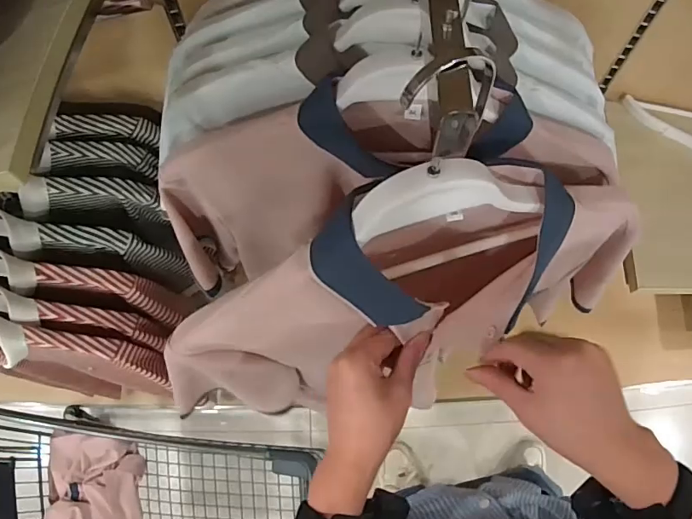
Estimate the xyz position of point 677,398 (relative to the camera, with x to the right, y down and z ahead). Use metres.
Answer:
(1.018, 0.414, 1.345)

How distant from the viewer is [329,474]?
38.0cm

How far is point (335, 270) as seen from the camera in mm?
358

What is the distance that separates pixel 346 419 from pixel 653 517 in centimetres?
24.6

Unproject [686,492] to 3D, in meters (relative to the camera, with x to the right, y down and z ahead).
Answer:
(0.244, 0.167, 0.294)

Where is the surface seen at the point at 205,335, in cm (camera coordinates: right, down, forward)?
(-11.0, 5.6, 39.7)

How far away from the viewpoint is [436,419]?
1.353 meters

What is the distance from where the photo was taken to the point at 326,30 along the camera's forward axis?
39.6 centimetres

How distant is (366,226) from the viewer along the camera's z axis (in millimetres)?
331

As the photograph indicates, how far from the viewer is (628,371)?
1.413m

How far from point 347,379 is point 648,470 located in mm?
235

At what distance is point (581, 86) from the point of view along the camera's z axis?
0.488 metres

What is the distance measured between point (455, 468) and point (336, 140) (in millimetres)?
1181

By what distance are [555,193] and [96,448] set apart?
0.933 metres

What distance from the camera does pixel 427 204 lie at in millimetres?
319

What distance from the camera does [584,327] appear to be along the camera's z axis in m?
1.478
